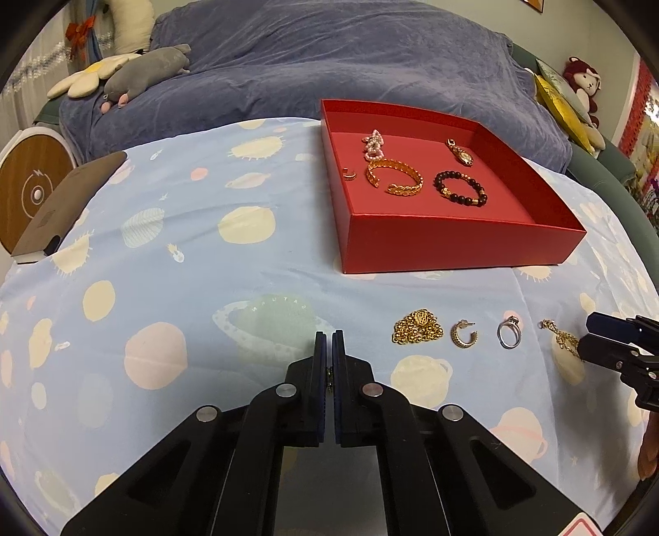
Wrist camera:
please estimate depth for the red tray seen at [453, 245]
The red tray seen at [453, 245] sits about 15.0 centimeters away.
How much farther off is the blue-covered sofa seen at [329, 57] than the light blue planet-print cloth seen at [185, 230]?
About 58.0 centimeters.
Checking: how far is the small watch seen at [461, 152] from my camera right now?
Close to 28.4 centimeters.
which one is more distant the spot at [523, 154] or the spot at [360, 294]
The spot at [523, 154] sits farther back.
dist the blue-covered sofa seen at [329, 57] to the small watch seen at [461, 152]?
They're about 89.2 centimeters apart.
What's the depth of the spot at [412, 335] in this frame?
Roughly 14.2 centimeters from the viewpoint.
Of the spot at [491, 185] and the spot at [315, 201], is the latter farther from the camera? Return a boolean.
false
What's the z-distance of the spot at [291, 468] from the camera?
The camera is 9.5 centimeters from the spot at [291, 468].
